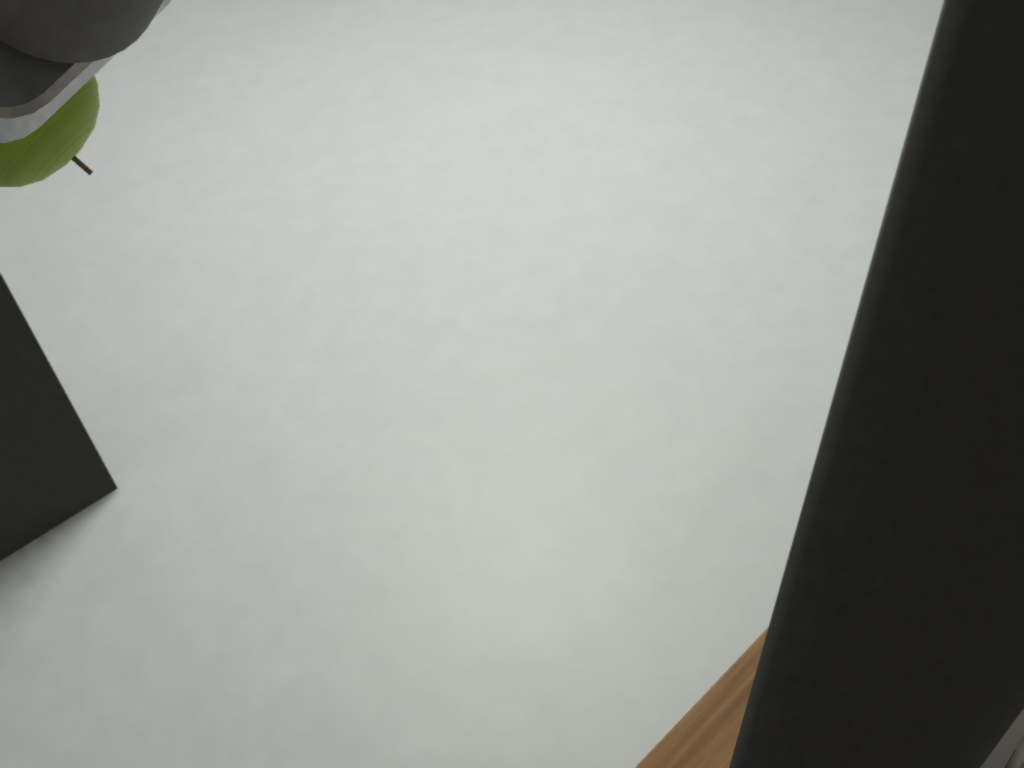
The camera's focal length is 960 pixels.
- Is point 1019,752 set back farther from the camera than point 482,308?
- Nope
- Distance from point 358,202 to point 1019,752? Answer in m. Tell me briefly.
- The estimated distance from point 358,202 to point 1019,752 is 1.74 m.
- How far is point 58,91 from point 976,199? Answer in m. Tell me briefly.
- Point 976,199 lies at a distance from point 58,91 of about 0.26 m.
